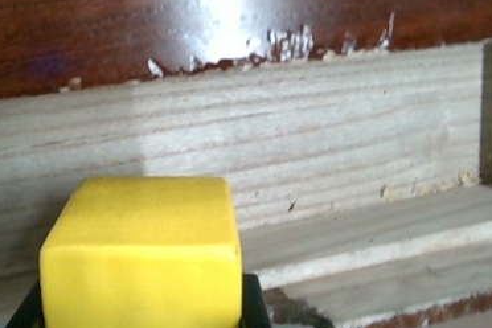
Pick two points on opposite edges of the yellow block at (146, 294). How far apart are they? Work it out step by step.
Real span ≈ 5.0 cm
Opposite edges: (42, 294), (241, 294)
Apparent span = 241 − 42 = 199 px
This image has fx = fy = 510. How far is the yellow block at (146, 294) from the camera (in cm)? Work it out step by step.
Depth = focal length × real span ÷ apparent span = 510 × 5.0 ÷ 199 = 12.8 cm
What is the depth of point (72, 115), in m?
0.22
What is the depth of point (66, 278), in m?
0.13
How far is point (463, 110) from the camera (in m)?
0.26
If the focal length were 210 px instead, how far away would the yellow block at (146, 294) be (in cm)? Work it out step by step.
Depth = focal length × real span ÷ apparent span = 210 × 5.0 ÷ 199 = 5.3 cm
